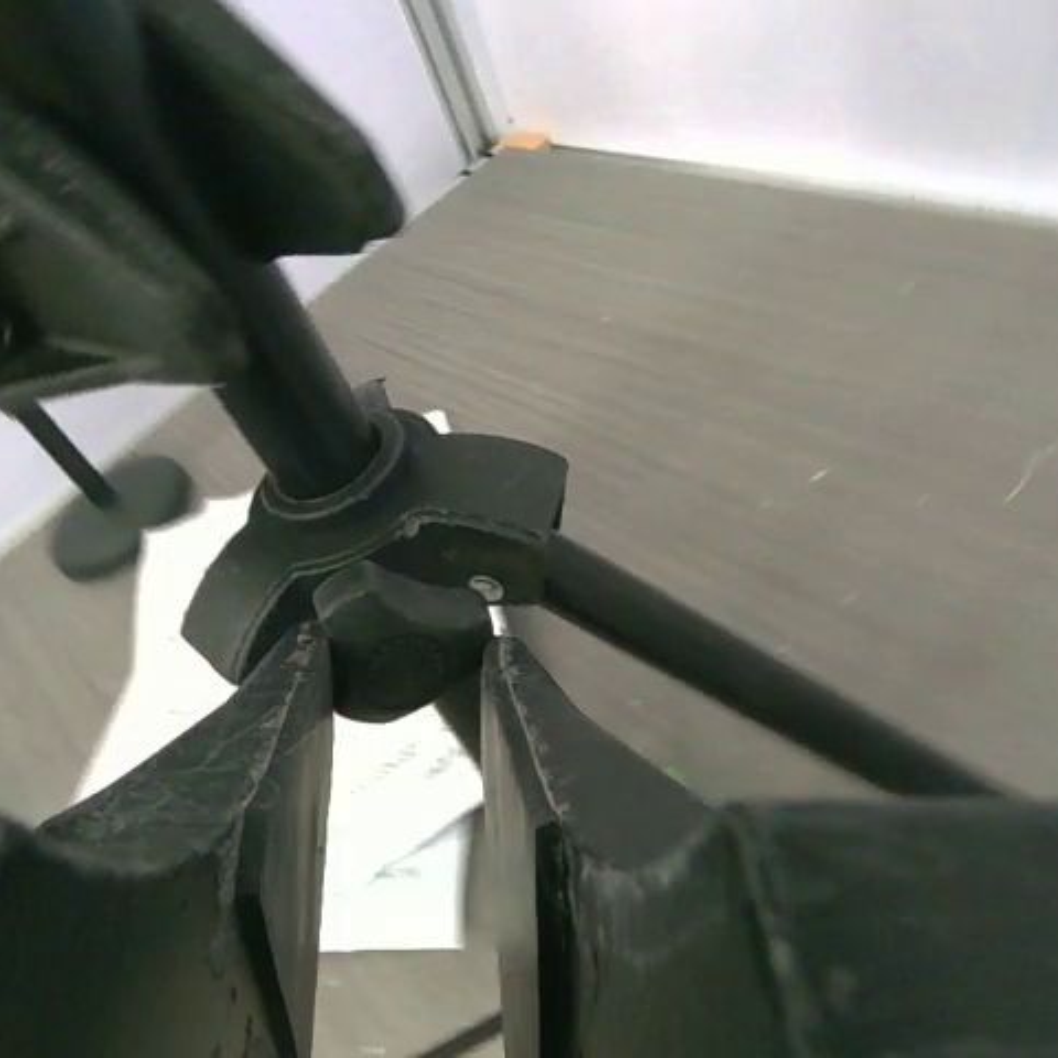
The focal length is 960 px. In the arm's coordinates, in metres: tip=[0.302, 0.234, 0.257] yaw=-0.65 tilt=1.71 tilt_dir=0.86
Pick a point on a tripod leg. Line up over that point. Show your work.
Tripod leg: pixel (598, 594)
Spot straight below the gripper: (408, 656)
Offset right in the image ≈ 0.029 m
Offset up in the image ≈ 0.016 m
Image right, in the arm's axes = (cos(yaw), sin(yaw)) = (cos(-0.65), sin(-0.65)) = (0.796, -0.605)
Image up, in the arm's axes = (-sin(yaw), cos(yaw)) = (0.605, 0.796)
Move = offset right · image right + offset up · image up = 0.029 · (0.796, -0.605) + 0.016 · (0.605, 0.796) = (0.033, -0.005) m
Goal = tip + move = (0.302, 0.234) + (0.033, -0.005) = (0.335, 0.229) m
Length of the move = √(0.033² + (-0.005)²) = 0.033 m
Lined up to begin with (within 0.02 m)? 0.033 ≥ 0.02, so no
